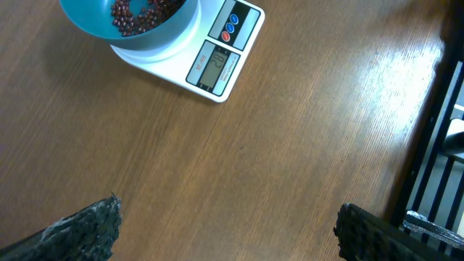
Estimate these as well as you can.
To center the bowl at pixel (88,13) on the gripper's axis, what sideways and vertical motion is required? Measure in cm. left: 18.4cm; up: 7.6cm
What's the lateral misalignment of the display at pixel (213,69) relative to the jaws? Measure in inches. left: 1.0in
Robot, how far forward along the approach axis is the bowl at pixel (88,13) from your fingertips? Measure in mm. 261mm
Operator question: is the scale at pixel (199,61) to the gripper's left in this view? yes
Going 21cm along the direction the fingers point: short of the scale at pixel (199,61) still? yes
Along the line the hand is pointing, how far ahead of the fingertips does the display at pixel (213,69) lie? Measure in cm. 26.3cm
